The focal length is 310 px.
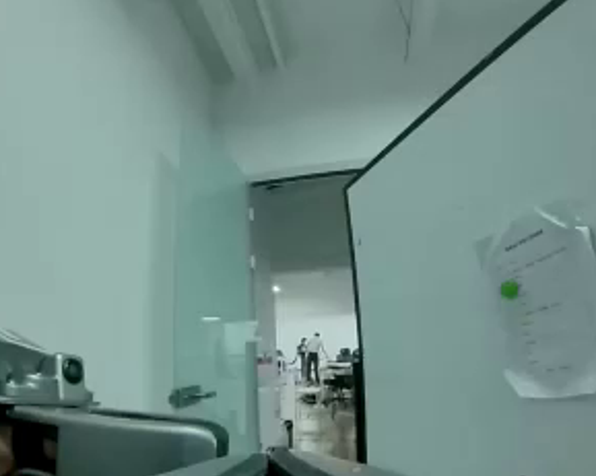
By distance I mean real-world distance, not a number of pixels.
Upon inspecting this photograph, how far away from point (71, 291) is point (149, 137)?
953 millimetres

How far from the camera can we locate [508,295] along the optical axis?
0.49 meters

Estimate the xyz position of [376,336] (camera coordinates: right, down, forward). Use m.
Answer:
(0.218, 0.266, 0.812)

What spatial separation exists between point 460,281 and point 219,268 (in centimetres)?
120.5

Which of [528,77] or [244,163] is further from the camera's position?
[244,163]

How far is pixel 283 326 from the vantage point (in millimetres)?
3159

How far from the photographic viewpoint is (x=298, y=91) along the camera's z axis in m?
2.45

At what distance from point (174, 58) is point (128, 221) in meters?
1.34

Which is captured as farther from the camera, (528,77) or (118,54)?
(118,54)

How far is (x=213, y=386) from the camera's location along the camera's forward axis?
1239 mm

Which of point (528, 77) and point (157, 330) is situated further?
point (157, 330)

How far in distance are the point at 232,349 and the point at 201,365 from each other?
0.32 m

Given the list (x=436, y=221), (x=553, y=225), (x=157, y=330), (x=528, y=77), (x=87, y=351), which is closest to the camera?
(x=553, y=225)

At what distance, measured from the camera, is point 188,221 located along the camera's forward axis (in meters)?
1.34

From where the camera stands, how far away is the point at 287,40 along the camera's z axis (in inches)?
98.01

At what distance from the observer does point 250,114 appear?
2.44m

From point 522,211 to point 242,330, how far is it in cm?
150.4

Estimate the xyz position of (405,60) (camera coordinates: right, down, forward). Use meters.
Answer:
(0.876, -1.462, 2.406)

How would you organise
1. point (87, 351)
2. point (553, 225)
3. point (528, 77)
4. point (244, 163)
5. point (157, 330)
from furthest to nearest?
point (244, 163)
point (157, 330)
point (87, 351)
point (528, 77)
point (553, 225)

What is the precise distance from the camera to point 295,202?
3.30m

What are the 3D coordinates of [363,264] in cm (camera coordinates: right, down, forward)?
(19.6, 7.7, 91.4)

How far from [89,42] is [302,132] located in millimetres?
1491

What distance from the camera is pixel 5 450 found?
0.09 metres
